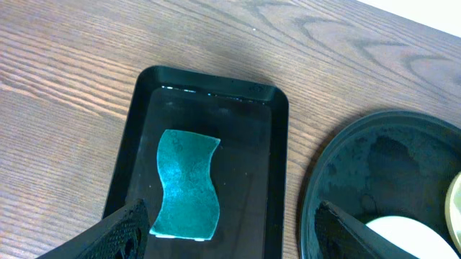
**Question:** If a vertical line through the gripper splits the frame and I delete the piece holding the teal sponge, is it the left or right piece that gets deleted?
**Answer:** left

**Question:** Stitching this image onto the right end of a panorama, would the round black tray at [387, 166] sit nearer the stitch line than the far edge?
**Answer:** no

**Question:** In a list sorted by increasing x-coordinate, would an object exactly at the image centre come after or before the round black tray at [387, 166]?
**Answer:** before

